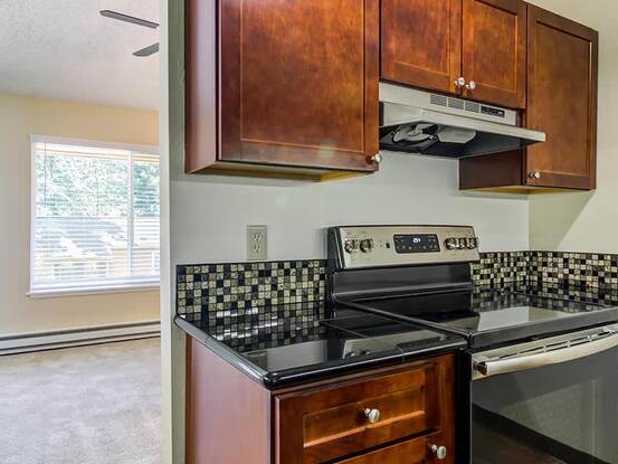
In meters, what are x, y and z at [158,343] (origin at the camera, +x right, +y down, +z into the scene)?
(-1.49, 1.10, 4.38)

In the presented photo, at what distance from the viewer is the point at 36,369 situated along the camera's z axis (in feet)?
11.6

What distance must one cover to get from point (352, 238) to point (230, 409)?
2.69 feet

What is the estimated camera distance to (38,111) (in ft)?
13.5

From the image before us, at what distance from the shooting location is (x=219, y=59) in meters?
1.18

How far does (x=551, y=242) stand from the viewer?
2323mm

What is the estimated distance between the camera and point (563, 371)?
1.41m

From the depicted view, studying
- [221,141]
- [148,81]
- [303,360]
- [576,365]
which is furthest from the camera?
[148,81]

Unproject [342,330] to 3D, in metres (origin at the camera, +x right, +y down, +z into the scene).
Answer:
(0.09, 0.28, 1.27)

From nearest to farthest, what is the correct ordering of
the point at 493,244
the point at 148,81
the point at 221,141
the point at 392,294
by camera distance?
the point at 221,141 < the point at 392,294 < the point at 493,244 < the point at 148,81

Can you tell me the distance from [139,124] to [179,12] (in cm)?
352

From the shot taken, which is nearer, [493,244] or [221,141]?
[221,141]

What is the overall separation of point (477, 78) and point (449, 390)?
114 cm

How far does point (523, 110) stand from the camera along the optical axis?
1.84m

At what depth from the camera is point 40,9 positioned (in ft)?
8.01

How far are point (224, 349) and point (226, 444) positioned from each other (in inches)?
10.5

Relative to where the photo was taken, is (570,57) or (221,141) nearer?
(221,141)

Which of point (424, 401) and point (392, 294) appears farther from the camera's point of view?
point (392, 294)

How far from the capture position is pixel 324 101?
1329 millimetres

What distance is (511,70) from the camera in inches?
70.4

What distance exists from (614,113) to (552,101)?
375mm

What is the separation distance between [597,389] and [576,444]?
0.19 meters

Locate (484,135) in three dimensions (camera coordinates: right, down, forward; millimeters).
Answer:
(706, -388, 1839)
